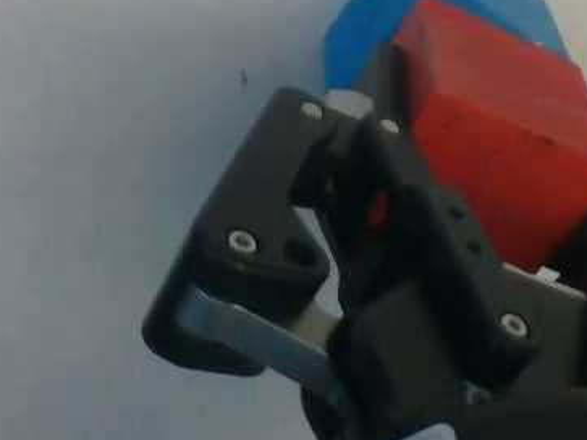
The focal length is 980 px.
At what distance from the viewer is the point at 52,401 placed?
0.419m

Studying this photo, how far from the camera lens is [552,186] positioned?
0.207m

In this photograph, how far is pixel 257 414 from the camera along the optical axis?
42.1 cm

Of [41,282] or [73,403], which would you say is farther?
[73,403]

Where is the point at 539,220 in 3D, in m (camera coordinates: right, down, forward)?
(0.054, 0.000, 0.212)

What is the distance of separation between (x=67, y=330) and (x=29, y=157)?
0.080 m

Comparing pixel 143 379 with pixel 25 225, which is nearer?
pixel 25 225

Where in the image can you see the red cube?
(505,144)

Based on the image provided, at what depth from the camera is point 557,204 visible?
21.0 cm

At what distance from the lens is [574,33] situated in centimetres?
31.4

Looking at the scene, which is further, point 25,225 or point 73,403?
point 73,403

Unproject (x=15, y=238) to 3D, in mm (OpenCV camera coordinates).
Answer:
(-102, 7, 369)

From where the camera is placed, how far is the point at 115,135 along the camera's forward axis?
1.121 ft

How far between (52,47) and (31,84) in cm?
1.6

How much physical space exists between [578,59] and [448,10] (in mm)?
95

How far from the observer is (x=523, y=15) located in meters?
0.276

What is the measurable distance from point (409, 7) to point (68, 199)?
6.18 inches

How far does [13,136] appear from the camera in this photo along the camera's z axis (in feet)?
1.127
